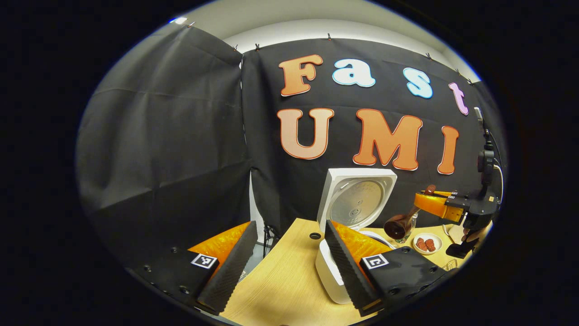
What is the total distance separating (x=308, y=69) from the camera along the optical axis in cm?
65.3

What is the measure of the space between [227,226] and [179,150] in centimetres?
55.4

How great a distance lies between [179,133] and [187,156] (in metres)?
0.113

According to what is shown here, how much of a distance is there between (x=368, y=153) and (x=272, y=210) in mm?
761

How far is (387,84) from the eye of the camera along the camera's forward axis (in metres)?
0.516

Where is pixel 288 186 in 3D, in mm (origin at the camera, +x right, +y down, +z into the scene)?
(-10, 156, 886)

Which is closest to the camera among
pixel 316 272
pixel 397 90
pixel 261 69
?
pixel 316 272

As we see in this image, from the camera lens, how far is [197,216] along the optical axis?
510mm

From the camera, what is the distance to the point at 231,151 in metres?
0.747

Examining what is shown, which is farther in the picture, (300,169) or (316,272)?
(300,169)

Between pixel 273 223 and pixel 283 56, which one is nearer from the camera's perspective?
pixel 283 56

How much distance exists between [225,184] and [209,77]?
2.197ft

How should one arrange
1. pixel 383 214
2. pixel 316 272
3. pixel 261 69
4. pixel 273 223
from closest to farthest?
pixel 316 272, pixel 383 214, pixel 261 69, pixel 273 223

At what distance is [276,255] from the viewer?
18.69 inches

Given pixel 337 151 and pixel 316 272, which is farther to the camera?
pixel 337 151

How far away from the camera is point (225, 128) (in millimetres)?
702

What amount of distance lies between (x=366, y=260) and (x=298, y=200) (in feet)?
2.735

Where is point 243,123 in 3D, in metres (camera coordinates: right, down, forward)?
(-0.303, -0.294, 0.856)

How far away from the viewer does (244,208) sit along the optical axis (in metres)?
0.905

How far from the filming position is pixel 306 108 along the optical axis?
0.707 m

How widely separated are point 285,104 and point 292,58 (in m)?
0.375

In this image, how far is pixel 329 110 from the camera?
0.656m

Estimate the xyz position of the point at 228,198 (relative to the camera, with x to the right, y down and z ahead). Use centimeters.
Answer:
(-34.3, 21.9, 72.9)
